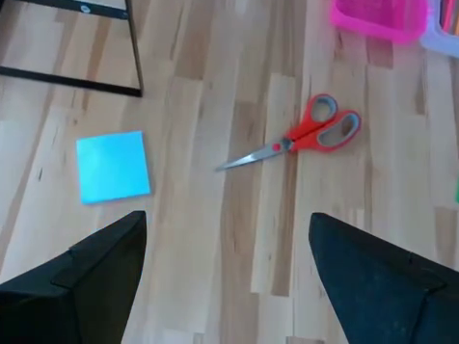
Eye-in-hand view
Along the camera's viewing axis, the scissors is 401 millimeters out.
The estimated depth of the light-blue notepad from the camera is 363 millimeters.
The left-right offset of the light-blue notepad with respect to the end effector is 120 millimeters to the left.
